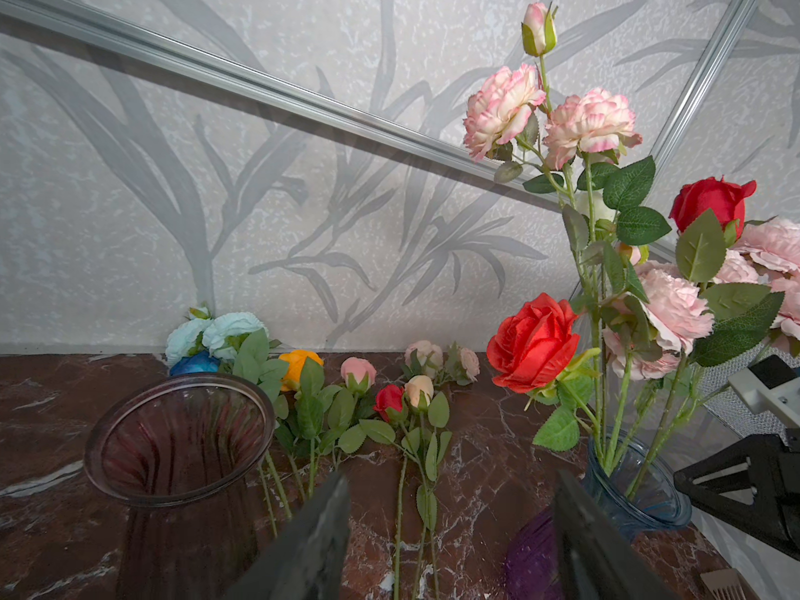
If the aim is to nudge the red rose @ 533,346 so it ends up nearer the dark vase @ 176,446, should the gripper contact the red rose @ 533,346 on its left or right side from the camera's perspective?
right
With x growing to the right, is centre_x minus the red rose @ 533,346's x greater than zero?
no
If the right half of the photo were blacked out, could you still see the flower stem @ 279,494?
yes
